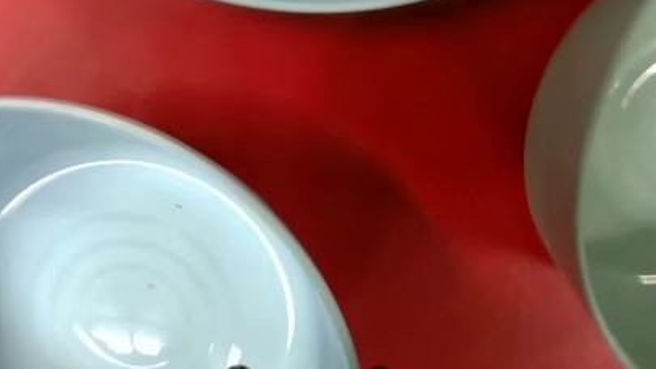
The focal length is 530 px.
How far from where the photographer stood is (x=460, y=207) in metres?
0.147

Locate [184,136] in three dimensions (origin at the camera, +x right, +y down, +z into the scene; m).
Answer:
(-0.037, -0.012, 0.135)

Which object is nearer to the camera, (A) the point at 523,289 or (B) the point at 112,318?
(B) the point at 112,318

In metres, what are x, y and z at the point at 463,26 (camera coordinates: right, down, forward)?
(0.034, -0.040, 0.137)

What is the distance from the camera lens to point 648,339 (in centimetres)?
12.8

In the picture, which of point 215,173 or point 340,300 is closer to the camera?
point 215,173

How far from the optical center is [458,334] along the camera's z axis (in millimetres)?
156

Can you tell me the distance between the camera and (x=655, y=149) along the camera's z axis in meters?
0.146

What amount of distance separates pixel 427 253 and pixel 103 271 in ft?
0.284

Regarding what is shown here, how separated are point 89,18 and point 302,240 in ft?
0.254

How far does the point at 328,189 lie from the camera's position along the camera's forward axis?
0.468 ft

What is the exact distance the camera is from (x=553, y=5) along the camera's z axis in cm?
13.8

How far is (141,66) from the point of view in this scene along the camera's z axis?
0.427 ft

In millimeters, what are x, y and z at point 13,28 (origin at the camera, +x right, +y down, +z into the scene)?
(-76, -38, 125)

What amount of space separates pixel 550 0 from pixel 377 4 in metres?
0.048

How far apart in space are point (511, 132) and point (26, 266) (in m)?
0.128

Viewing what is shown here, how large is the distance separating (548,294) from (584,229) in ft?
0.075

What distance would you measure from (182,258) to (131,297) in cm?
1.7

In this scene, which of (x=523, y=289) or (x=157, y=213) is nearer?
(x=157, y=213)

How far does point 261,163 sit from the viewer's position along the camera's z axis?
0.456 feet

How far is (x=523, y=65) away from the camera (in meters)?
0.141
